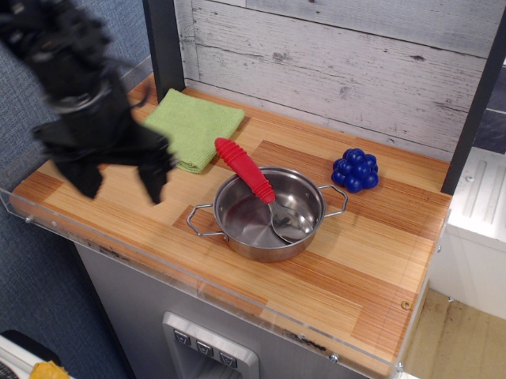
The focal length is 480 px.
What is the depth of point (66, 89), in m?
0.290
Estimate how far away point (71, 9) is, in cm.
25.9
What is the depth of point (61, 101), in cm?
29.7
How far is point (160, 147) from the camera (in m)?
0.330
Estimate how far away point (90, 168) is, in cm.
38.6
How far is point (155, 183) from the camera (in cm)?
35.3
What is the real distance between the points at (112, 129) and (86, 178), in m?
0.070
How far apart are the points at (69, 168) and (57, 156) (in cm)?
1.2
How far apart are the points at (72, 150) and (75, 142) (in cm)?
2.9
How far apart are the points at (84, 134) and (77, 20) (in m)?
0.082
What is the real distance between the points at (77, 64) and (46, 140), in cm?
8.8
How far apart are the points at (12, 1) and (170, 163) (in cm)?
15.8
